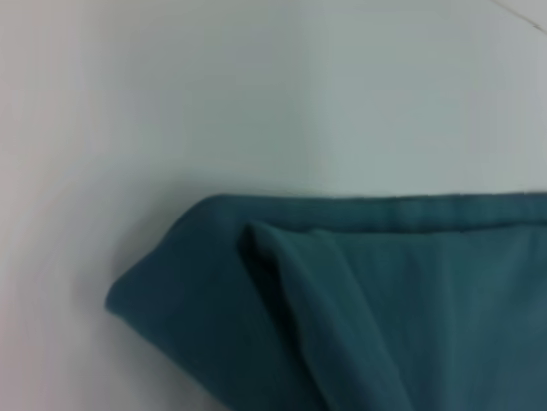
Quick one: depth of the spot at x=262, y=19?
294 mm.
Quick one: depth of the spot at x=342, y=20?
335 mm.
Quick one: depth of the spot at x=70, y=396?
188 mm.
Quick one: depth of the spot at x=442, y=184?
348 mm.
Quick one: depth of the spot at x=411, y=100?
354 mm.
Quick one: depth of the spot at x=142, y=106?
236 mm.
